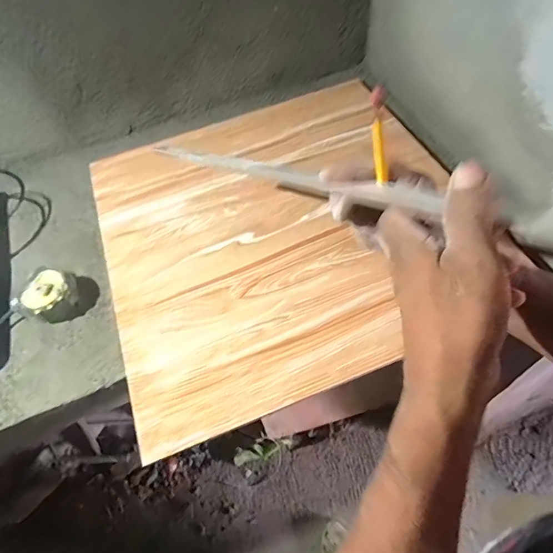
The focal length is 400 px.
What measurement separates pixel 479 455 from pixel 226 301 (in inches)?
44.06

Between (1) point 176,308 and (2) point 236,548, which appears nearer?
(1) point 176,308

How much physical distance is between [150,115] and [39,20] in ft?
0.800

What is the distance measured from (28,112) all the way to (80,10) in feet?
0.712

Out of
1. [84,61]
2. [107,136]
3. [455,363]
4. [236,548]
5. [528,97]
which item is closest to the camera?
[455,363]

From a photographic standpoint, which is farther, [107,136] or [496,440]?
[496,440]

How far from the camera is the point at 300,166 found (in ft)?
2.530

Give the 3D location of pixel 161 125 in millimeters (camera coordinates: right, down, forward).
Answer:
(-256, -335, 887)

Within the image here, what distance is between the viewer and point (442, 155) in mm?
759

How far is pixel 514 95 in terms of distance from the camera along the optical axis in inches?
23.28

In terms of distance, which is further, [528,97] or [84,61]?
[84,61]

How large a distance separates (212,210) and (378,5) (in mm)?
535

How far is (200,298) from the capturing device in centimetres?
62.1

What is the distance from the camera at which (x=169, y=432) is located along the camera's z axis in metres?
0.511

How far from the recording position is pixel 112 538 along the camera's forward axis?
49.96 inches

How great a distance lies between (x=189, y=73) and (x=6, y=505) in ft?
4.730

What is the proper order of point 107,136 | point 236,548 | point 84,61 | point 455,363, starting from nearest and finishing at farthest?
point 455,363 < point 84,61 < point 107,136 < point 236,548

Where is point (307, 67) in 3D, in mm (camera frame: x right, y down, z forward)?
(71, -479, 914)

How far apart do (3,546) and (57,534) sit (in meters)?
0.165

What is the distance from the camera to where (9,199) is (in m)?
0.810

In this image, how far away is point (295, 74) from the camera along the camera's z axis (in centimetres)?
91.6

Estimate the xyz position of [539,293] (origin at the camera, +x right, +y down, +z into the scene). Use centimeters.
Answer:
(22.5, 1.4, 34.1)

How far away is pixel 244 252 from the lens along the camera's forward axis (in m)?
0.661
